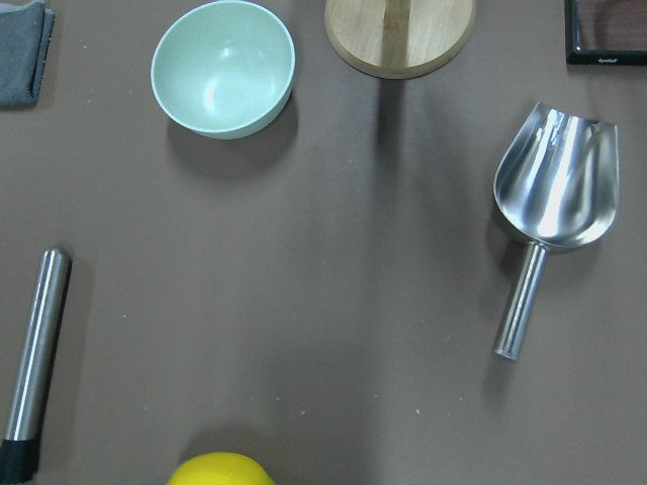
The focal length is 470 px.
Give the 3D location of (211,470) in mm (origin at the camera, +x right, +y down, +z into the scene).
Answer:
(-85, 172, 350)

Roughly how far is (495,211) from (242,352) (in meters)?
0.259

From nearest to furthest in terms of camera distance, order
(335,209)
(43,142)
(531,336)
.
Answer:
(531,336) < (335,209) < (43,142)

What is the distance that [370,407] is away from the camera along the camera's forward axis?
394 mm

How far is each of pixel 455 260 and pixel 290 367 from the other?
173mm

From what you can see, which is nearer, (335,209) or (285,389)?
(285,389)

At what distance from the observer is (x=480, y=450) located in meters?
0.377

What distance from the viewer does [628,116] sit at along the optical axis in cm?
42.4

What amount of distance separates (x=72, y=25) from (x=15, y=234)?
24.2 centimetres

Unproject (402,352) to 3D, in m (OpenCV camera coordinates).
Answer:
(0.067, 0.095, 0.401)

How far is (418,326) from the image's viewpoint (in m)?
0.404

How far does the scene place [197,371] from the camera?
1.371 feet

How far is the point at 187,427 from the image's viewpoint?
16.06 inches

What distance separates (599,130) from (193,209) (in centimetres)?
37.7

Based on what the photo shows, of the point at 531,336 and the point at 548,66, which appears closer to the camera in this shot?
the point at 531,336

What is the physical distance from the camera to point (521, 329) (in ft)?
1.134

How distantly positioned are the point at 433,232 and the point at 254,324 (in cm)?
18.1

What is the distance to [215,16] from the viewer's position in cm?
44.5

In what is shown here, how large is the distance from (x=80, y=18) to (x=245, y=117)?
0.241 metres

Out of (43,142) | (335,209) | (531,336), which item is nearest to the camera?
(531,336)

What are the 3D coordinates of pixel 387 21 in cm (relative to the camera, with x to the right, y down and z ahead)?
(6.2, -21.7, 46.1)

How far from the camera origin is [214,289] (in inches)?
17.04

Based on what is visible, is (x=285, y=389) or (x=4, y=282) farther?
(x=4, y=282)
